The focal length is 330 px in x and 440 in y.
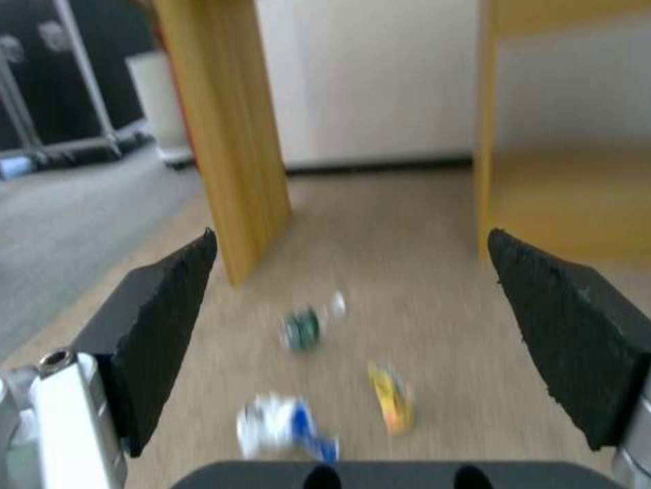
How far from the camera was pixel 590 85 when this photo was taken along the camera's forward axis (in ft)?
3.31

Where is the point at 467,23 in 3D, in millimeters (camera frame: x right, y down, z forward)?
(460, -537, 1059)

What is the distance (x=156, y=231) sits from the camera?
1257 mm

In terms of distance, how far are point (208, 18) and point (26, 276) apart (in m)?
0.95

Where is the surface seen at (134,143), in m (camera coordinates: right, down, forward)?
(-1.361, -0.540, 2.341)

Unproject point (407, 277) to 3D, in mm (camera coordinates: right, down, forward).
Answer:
(220, 66, 885)

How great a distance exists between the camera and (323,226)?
115.2cm

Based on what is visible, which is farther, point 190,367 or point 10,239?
point 10,239

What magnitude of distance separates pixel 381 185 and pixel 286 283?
611mm

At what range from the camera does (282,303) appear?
864 millimetres

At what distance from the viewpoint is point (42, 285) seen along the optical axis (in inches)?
41.77

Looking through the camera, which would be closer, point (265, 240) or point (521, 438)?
point (521, 438)

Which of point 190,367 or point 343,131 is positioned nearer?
point 190,367

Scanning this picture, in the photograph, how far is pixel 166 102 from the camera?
71.64 inches

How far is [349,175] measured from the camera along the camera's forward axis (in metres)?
1.40

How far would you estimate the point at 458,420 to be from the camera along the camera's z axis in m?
0.57

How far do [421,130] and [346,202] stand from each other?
34.1 centimetres

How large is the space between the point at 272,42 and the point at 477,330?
1089 mm

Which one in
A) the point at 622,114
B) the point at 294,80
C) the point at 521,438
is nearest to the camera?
the point at 521,438

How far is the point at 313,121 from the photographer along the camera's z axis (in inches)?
53.56

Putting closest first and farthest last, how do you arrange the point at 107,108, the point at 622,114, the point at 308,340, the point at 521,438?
the point at 521,438
the point at 308,340
the point at 622,114
the point at 107,108

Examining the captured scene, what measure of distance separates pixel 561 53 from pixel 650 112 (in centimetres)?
29.1

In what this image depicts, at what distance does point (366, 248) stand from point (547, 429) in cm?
57.8
